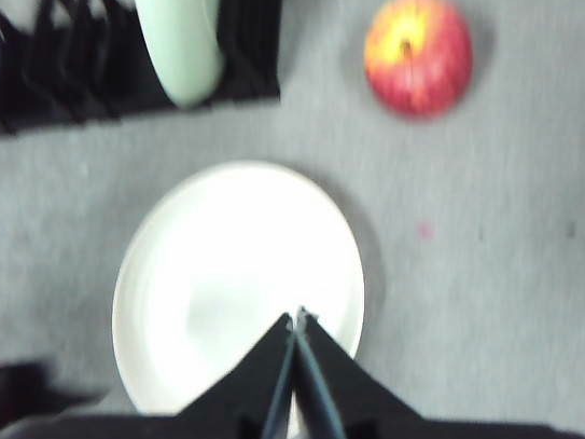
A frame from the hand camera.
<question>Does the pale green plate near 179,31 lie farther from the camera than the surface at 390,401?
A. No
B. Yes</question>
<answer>B</answer>
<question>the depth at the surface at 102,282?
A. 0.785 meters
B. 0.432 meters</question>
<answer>B</answer>
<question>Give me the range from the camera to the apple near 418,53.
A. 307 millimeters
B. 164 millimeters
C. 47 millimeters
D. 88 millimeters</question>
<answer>A</answer>
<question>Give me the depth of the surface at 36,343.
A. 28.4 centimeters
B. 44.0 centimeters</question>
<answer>B</answer>
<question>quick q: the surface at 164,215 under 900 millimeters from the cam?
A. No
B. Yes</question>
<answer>B</answer>
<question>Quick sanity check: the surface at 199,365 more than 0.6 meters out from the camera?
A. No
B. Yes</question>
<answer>A</answer>
